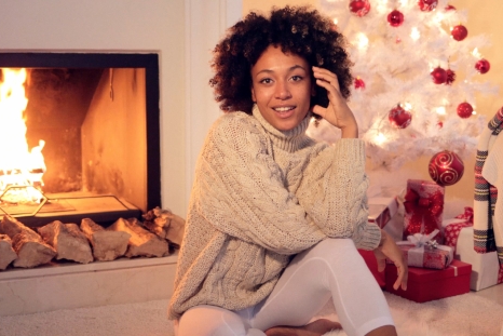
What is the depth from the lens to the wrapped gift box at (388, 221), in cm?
273.2
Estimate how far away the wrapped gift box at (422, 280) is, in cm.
240.0
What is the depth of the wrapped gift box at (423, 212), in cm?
266.4
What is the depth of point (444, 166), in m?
2.826
